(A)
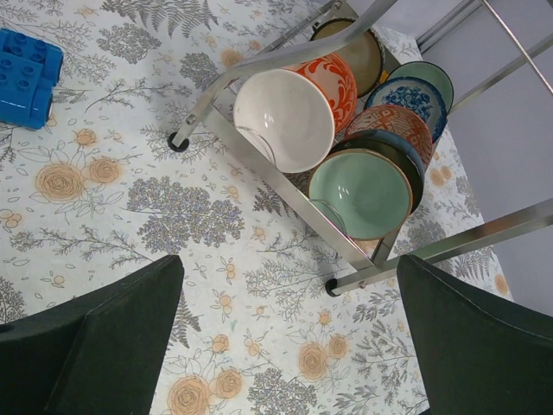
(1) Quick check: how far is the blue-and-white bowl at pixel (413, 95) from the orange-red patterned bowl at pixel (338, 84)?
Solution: My estimate is 155 millimetres.
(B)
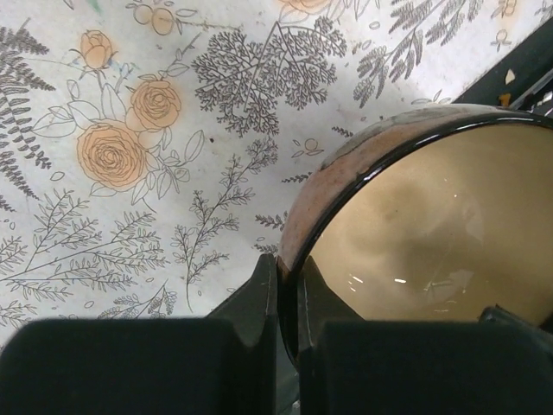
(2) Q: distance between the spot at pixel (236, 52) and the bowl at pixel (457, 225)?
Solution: 144 millimetres or so.
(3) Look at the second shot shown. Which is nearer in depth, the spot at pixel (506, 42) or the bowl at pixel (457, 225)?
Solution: The bowl at pixel (457, 225).
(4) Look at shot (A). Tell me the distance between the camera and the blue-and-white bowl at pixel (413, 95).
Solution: Estimated at 513 millimetres.
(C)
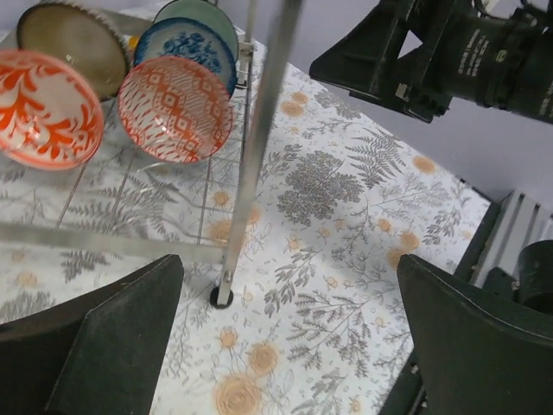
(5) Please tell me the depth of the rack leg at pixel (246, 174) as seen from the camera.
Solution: About 239 millimetres.
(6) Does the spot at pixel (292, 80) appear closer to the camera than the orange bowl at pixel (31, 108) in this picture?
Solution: No
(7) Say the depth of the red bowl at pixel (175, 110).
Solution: It's 445 millimetres away.
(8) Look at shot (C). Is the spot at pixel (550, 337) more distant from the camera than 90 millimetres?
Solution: No
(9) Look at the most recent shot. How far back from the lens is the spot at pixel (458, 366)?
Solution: Depth: 93 millimetres.
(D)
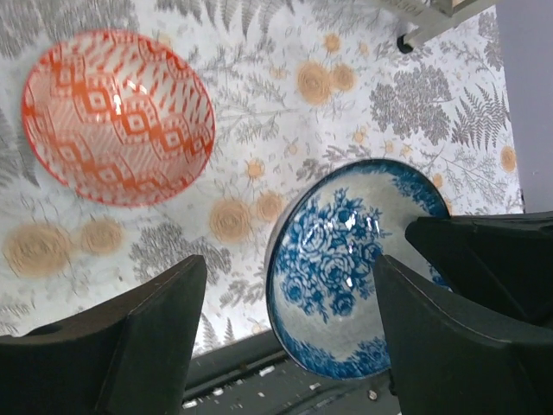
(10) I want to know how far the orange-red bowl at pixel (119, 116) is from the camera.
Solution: Roughly 292 millimetres from the viewpoint.
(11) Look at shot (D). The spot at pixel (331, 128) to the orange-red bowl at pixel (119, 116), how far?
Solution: approx 210 millimetres
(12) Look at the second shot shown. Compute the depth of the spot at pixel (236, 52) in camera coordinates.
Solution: About 201 millimetres.
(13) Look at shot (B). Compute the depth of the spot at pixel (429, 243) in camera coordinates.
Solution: It's 177 millimetres away.
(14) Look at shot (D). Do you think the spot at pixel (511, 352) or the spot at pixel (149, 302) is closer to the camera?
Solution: The spot at pixel (511, 352) is nearer the lens.
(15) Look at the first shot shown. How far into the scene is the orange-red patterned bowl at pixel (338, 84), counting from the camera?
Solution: 418 millimetres from the camera.
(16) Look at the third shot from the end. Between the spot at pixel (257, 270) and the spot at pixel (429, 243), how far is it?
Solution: The distance is about 97 millimetres.
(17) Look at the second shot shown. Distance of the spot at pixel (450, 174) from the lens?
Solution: 160 millimetres or so.
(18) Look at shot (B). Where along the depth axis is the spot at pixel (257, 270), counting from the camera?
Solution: That's 123 millimetres.
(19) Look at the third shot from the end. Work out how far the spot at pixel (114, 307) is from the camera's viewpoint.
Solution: It's roughly 258 millimetres from the lens.
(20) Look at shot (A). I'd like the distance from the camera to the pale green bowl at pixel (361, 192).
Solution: Estimated at 440 millimetres.
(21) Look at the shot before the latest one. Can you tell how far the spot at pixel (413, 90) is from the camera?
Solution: Roughly 266 millimetres from the viewpoint.
